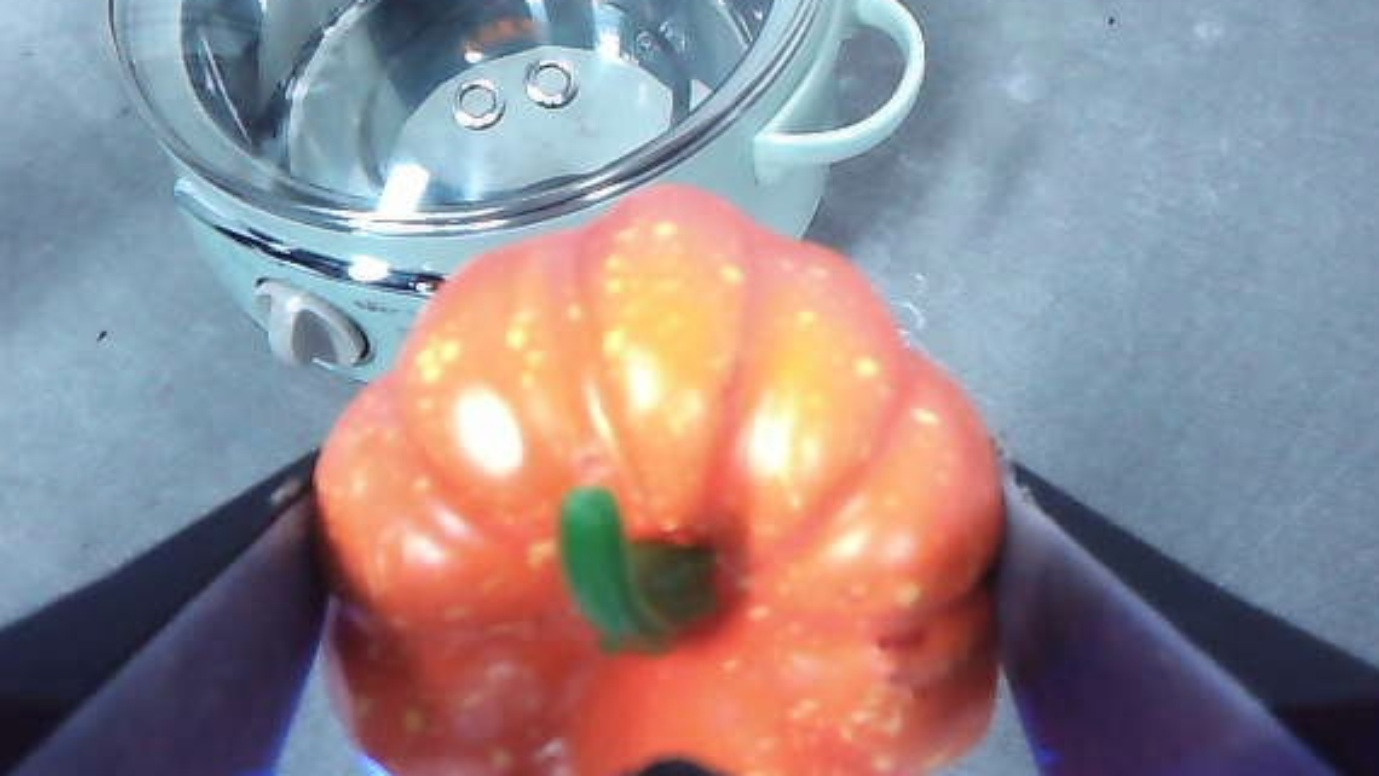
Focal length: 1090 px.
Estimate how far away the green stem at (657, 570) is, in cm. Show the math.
Real span ≈ 1.4 cm
Opposite edges: (562, 570), (714, 570)
Span in the image = 714 - 562 = 152 px
Distance from the camera = focal length × real span / span in the image = 1090 × 1.4 / 152 = 10.0 cm
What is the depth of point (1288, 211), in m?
0.445
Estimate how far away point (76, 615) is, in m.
0.078
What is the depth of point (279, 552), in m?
0.098
